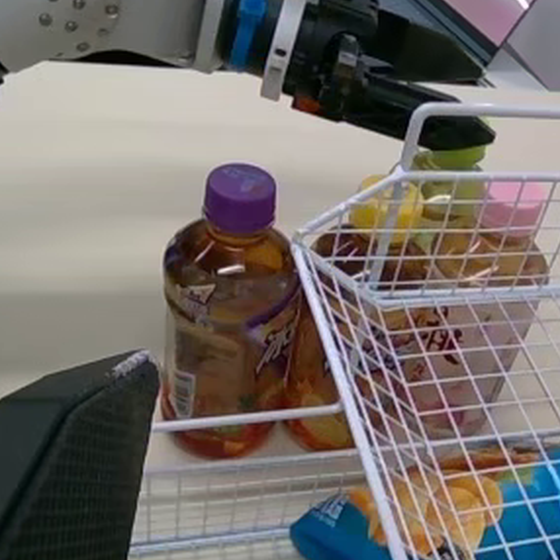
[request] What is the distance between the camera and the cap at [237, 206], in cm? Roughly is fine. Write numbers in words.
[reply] Thirty centimetres.
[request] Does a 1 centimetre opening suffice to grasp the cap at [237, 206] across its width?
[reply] Nope.
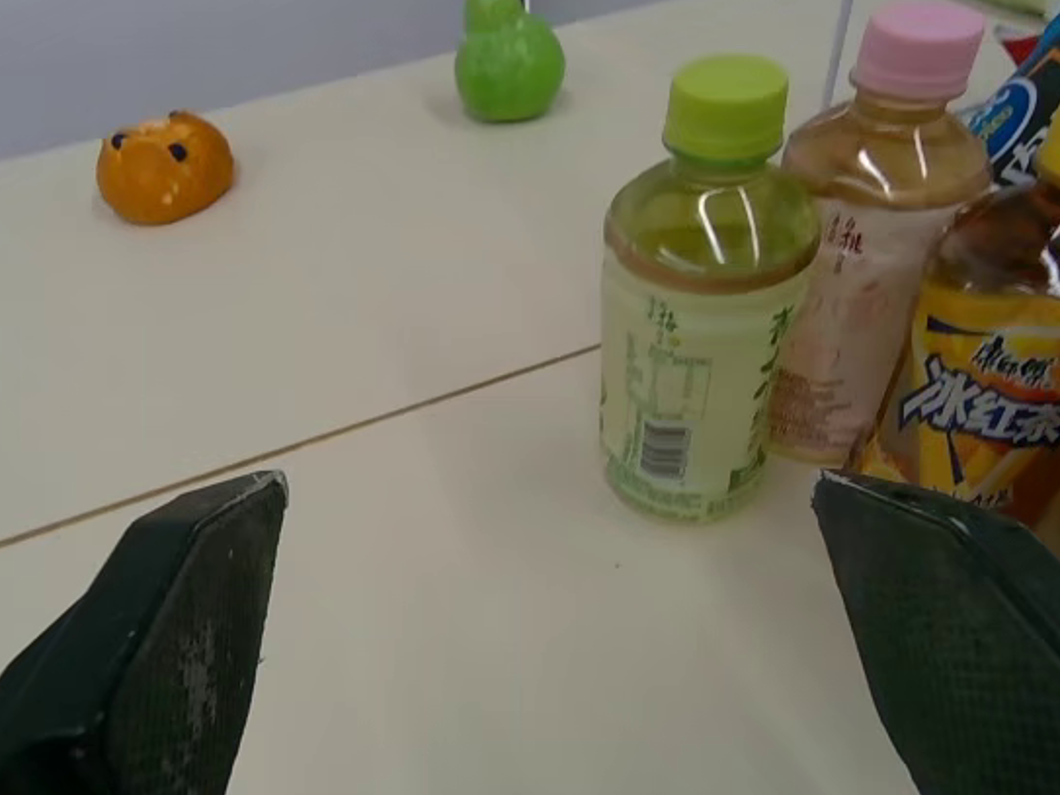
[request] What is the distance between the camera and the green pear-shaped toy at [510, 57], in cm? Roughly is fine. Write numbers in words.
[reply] Forty-nine centimetres.
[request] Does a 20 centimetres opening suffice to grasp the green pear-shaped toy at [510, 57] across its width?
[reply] Yep.
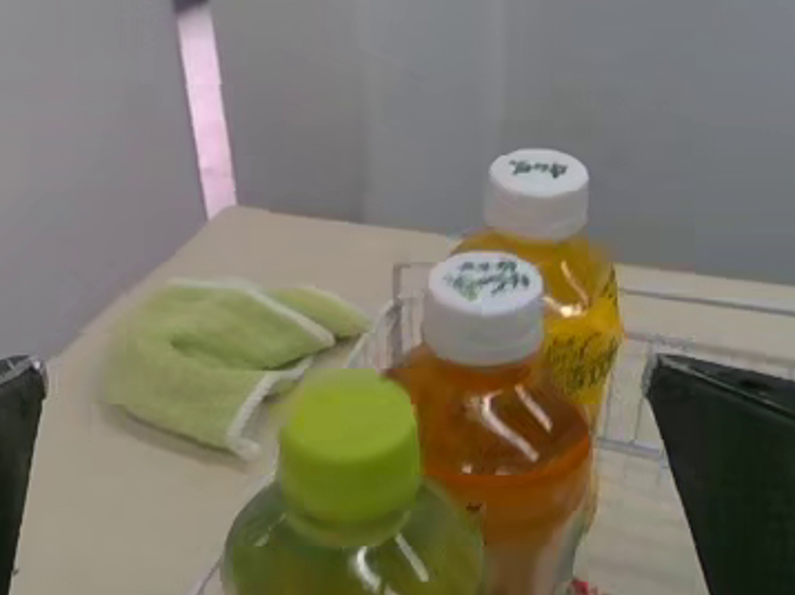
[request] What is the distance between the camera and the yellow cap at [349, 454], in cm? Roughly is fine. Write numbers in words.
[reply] Eighteen centimetres.
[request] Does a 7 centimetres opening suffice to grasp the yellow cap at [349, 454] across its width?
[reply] Yep.
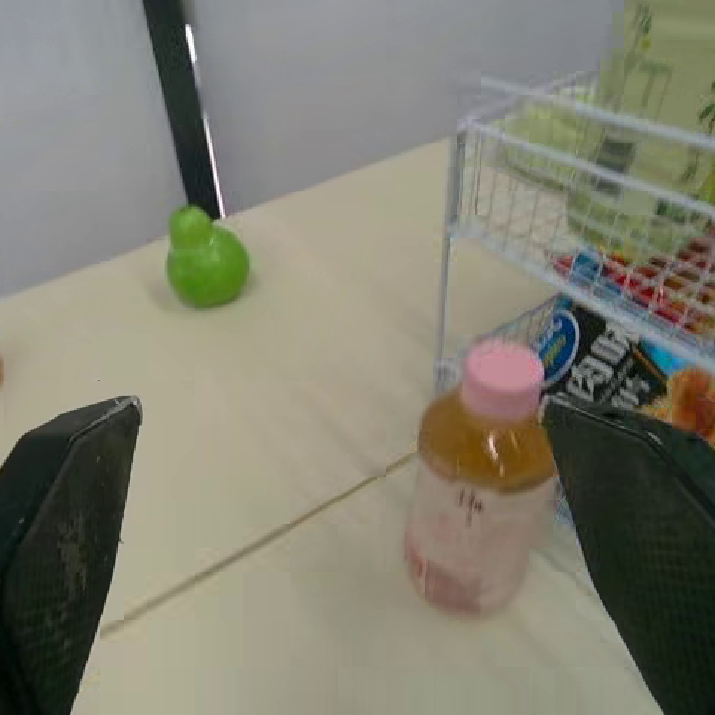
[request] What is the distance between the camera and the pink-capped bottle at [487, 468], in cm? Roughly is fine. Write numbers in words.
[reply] Twenty-three centimetres.
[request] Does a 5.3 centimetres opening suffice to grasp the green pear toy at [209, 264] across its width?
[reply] Nope.
